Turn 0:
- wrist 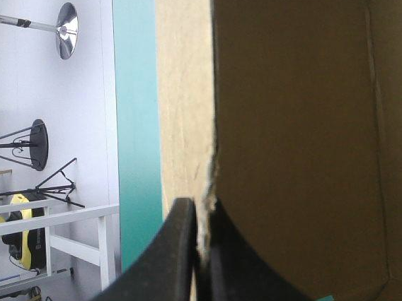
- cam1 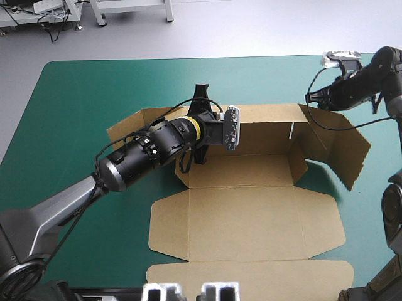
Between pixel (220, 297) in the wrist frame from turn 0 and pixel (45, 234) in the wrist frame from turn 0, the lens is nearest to pixel (220, 297) in the wrist frame from turn 0.
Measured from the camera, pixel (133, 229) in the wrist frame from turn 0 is 0.513m away.
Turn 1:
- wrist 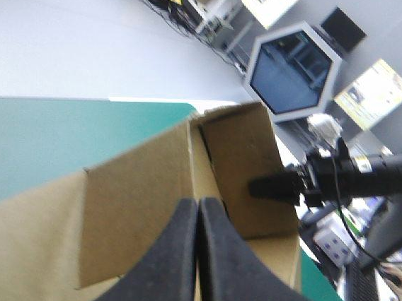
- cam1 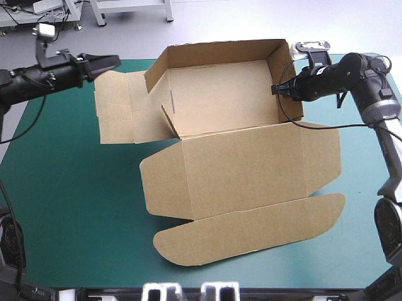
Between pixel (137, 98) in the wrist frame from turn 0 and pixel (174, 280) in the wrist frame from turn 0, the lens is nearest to pixel (174, 280) in the wrist frame from turn 0.
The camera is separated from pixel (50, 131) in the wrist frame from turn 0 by 3.823m.
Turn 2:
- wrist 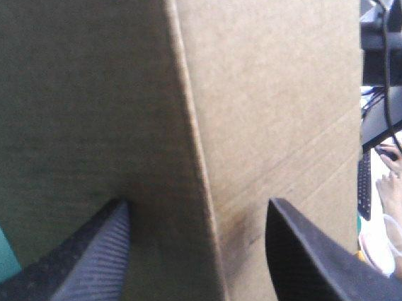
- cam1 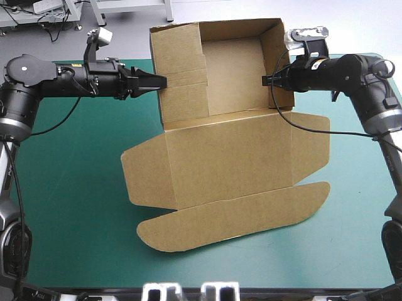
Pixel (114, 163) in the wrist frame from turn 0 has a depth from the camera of 2.920m.
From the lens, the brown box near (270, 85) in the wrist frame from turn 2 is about 0.126m away.
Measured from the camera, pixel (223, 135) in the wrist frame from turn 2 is 0.107m away.
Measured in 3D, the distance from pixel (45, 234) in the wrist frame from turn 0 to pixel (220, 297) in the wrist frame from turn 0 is 4.390m.
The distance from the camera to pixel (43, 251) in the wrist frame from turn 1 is 0.413m.
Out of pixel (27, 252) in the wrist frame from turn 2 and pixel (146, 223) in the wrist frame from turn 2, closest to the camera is pixel (146, 223) in the wrist frame from turn 2.
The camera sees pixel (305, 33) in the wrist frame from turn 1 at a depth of 3.026m.
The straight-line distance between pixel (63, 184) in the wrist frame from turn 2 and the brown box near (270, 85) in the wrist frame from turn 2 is 0.085m.
